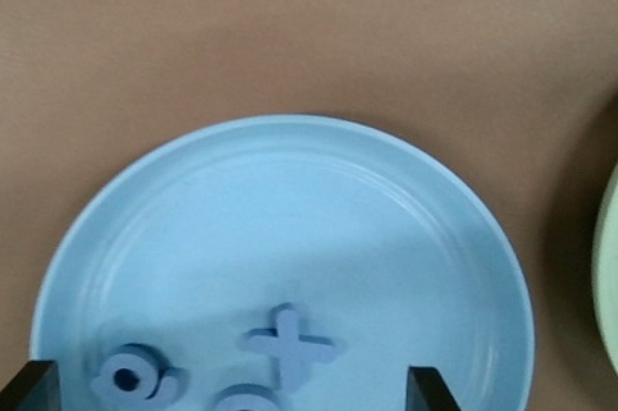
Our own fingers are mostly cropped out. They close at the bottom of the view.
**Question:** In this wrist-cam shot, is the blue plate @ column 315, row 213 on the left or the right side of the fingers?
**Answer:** Right

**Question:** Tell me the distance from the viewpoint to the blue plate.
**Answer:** Roughly 0.244 meters

